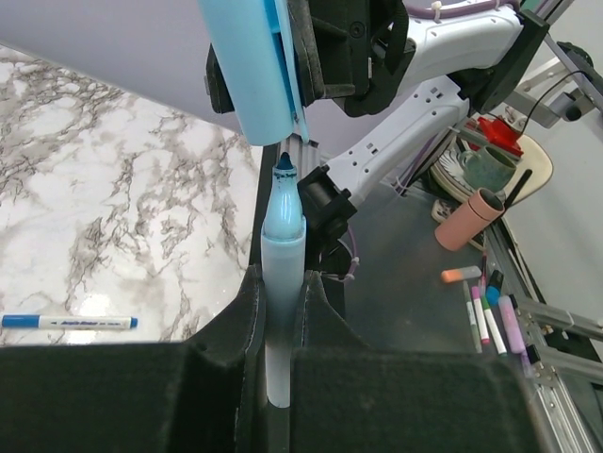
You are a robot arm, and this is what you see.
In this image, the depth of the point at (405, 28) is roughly 0.272 m.
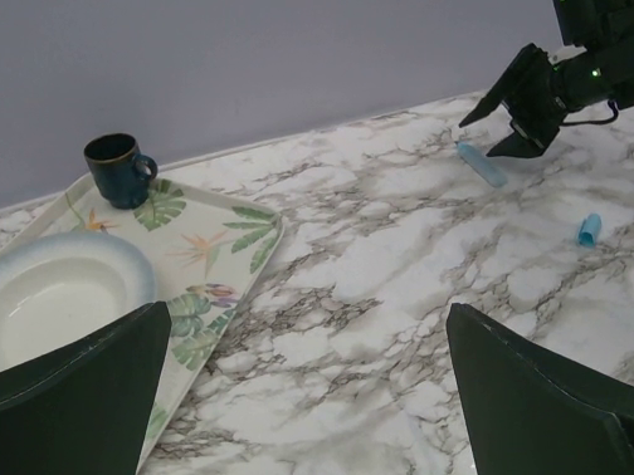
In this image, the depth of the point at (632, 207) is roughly 0.621 m.
